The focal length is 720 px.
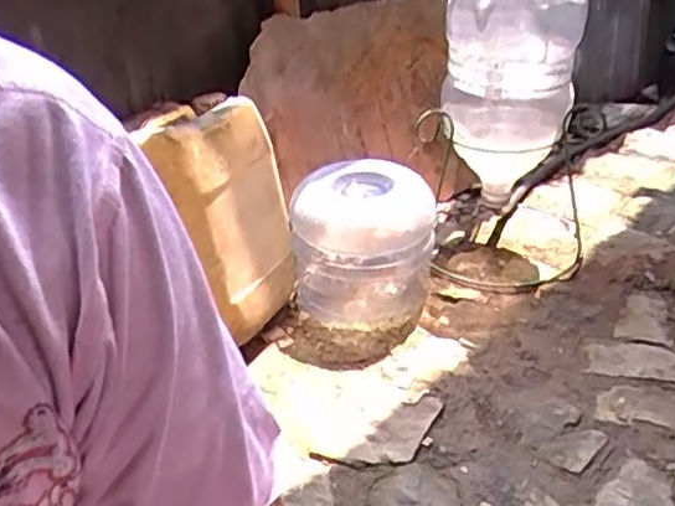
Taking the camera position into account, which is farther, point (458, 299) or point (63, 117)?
point (458, 299)

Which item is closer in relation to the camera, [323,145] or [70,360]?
[70,360]

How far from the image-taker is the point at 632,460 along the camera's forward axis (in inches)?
41.57

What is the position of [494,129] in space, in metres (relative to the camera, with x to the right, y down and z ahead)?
(0.296, -0.233, 1.370)

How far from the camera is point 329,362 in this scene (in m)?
1.267

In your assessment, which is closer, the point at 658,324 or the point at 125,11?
the point at 125,11

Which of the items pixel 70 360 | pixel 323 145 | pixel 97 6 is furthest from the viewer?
pixel 323 145

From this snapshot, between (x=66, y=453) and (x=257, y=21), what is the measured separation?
46.13 inches

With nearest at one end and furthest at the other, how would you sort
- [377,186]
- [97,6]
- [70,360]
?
[70,360] < [97,6] < [377,186]

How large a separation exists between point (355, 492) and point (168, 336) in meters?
0.818

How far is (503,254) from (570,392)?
0.395 meters

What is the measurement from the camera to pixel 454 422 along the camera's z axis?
3.793 feet

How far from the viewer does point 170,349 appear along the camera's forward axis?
0.898ft

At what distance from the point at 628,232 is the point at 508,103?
0.449 m

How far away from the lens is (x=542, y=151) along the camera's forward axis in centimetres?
126.3

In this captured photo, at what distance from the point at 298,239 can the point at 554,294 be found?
1.654ft

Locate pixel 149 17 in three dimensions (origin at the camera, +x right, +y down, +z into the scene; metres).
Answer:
(-0.291, -0.363, 1.112)

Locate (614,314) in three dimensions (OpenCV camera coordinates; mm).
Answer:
(499, 111, 1310)

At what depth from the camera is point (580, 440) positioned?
109.3cm

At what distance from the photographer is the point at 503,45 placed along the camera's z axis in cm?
114.4

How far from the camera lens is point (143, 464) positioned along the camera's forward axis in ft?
0.898

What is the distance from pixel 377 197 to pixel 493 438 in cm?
44.3

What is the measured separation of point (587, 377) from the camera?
121.0 cm
